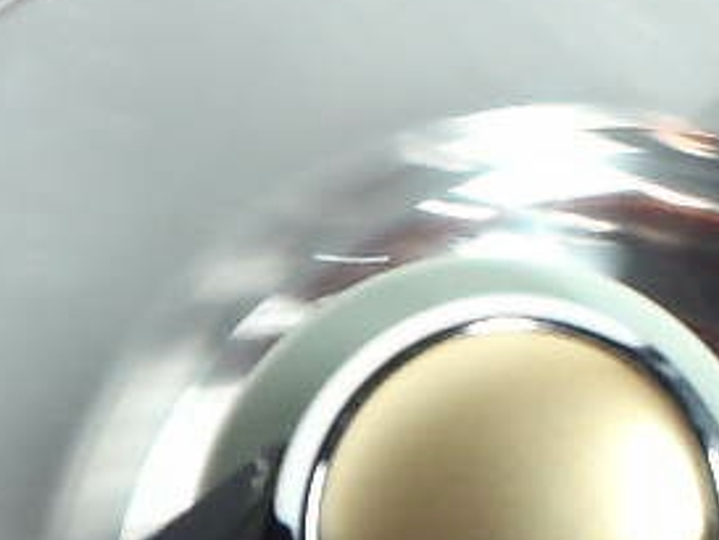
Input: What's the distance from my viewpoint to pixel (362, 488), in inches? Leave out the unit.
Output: 4.3
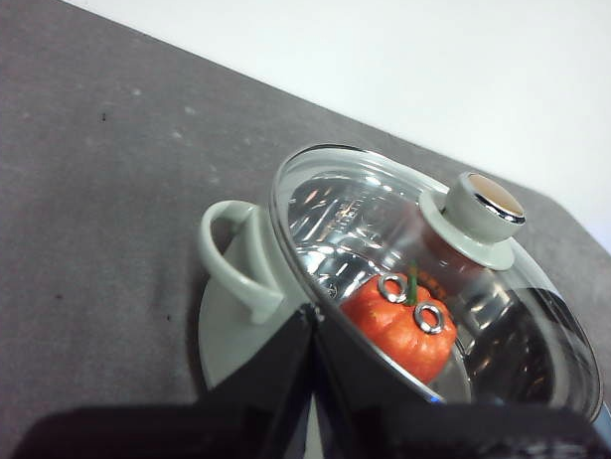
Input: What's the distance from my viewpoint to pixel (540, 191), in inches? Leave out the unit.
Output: 44.0
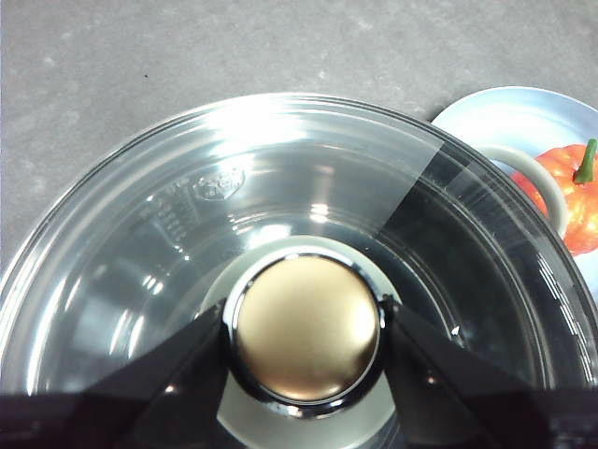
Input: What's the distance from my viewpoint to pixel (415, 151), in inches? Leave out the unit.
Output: 8.3
